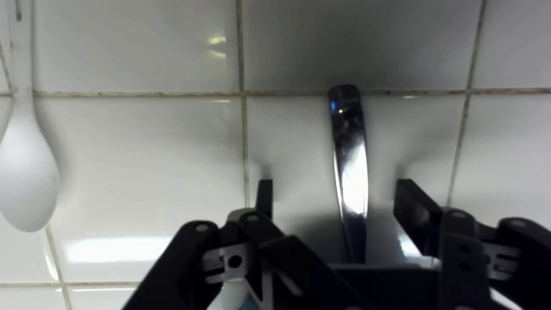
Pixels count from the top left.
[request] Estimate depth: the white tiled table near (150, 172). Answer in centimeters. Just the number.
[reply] 16.7
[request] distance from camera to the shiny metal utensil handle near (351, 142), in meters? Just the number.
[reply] 0.159
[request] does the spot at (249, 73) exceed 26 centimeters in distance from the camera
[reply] nope
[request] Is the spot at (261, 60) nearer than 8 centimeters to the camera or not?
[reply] nope
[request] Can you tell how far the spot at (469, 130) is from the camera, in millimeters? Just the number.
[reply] 160
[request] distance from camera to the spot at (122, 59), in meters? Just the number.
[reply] 0.150
